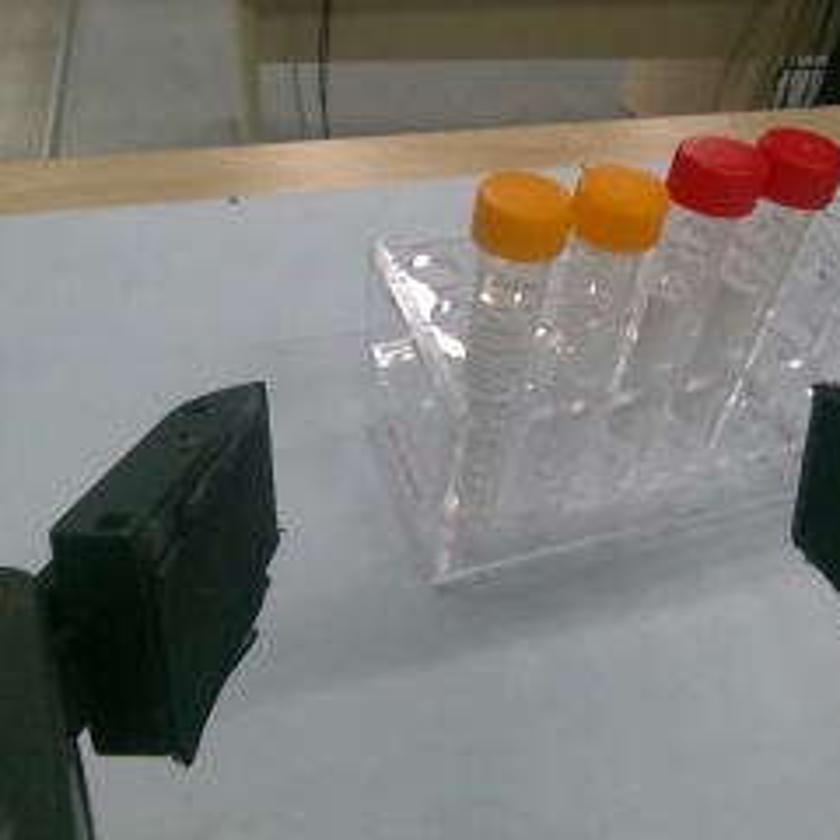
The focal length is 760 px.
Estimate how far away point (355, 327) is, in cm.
31.9
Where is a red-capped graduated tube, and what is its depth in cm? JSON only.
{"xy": [806, 159], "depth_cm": 17.2}
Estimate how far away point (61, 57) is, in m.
2.243
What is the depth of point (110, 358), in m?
0.291
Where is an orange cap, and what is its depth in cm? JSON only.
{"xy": [523, 201], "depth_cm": 15.9}
